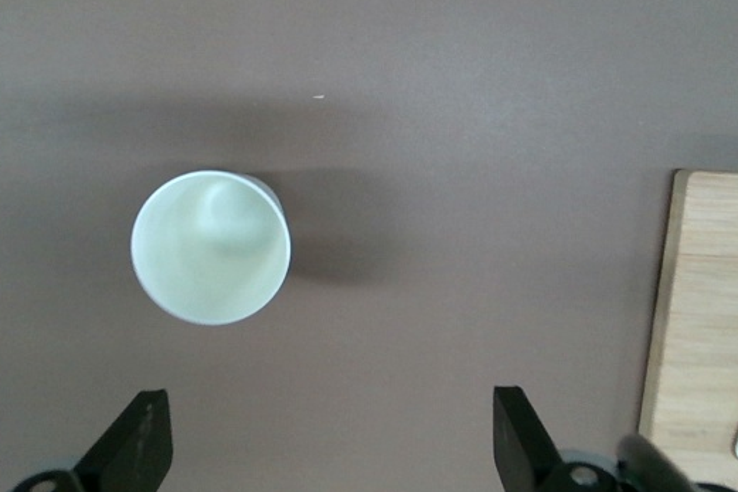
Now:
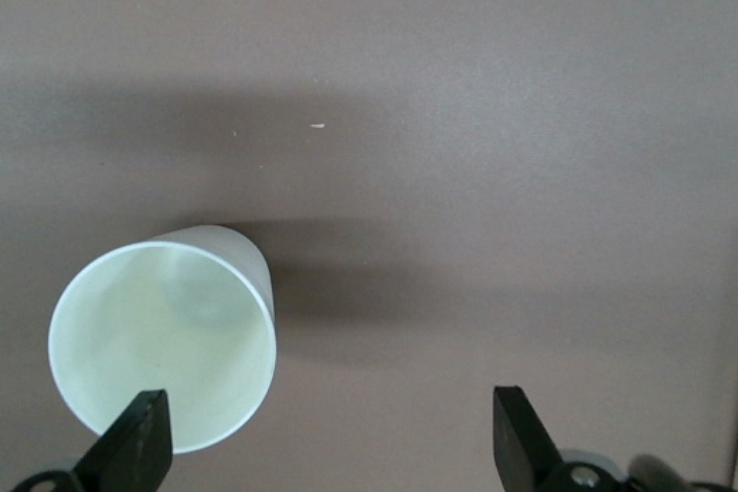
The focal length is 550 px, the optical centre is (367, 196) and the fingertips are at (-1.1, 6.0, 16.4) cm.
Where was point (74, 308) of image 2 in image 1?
[144, 230]
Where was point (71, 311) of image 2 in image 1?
[142, 232]
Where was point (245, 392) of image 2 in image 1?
[264, 291]
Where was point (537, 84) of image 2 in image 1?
[488, 65]
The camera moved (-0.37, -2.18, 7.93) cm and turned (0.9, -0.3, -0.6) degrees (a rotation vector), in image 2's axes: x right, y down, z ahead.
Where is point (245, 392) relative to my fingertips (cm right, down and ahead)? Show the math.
In image 1: (264, 291)
Lens distortion: small
Without the rotation = (264, 291) rotated by (-0.9, 0.3, 0.6) degrees = (266, 299)
Disparity in y = 299 - 392 = -93 px
Pixels from centre = 299 - 196 = 103 px
Depth = (focal length * move down - pixels from centre * move ahead) / disparity = (550 * (-2.18) - 103 * 7.93) / (-93) = (-1199 - 816.79) / (-93) = -2015.79 / (-93) = 21.7 cm
Right of the camera = (x - centre x) * depth / focal length = (245 - 367) * 21.7 / 550 = -4.8 cm
Down from the camera = (y - centre y) * depth / focal length = (392 - 196) * 21.7 / 550 = 7.7 cm
Offset = (right, down, depth) - fingertips = (-4.8, 7.7, 21.7) - (-1.1, 6.0, 16.4) = (-3.7, 1.7, 5.3) cm
If I closed now, would that point be between the fingertips? no
